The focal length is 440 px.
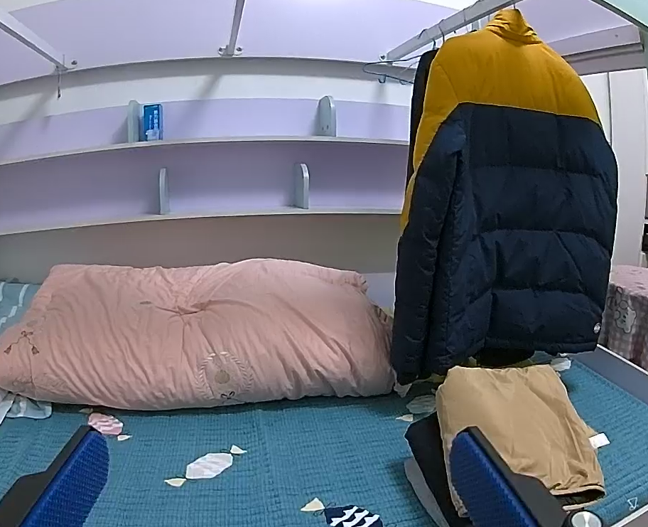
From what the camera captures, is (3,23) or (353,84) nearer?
(3,23)

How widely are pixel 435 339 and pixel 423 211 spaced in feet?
0.82

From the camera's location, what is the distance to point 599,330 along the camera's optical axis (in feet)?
2.89

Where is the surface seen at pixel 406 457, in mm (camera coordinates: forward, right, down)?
(753, 160, 356)

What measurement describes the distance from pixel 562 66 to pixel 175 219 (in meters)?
1.21

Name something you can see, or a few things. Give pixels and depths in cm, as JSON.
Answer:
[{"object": "pink duvet", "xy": [190, 336], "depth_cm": 89.6}, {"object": "folded tan garment", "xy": [518, 429], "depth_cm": 55.3}]

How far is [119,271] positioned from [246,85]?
747 mm

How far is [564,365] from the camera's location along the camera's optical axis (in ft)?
3.63

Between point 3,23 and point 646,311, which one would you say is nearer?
point 3,23

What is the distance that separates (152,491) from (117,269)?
2.247 feet

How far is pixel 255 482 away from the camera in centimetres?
67.3

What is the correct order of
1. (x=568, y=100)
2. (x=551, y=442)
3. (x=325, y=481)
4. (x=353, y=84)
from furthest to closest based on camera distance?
(x=353, y=84) > (x=568, y=100) > (x=325, y=481) > (x=551, y=442)

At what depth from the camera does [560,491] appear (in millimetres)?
471

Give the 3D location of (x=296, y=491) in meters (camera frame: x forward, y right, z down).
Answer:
(0.653, -0.039, 0.374)

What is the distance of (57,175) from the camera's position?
1249 mm

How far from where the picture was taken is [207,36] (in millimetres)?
1292

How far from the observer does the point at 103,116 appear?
126.7cm

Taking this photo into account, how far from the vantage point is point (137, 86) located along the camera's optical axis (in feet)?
4.25
